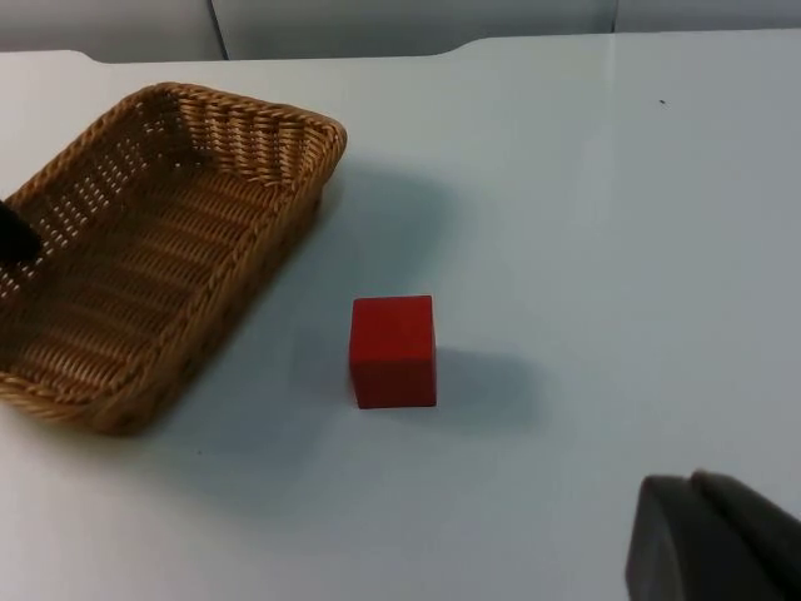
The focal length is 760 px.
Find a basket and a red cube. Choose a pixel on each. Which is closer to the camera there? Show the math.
Basket: at (165, 215), depth ≈ 60.9 cm
Red cube: at (393, 369), depth ≈ 44.4 cm
Depths: 44.4 < 60.9
Closer to the camera: red cube
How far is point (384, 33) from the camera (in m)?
0.804
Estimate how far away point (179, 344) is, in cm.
45.5
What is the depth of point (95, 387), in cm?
49.4
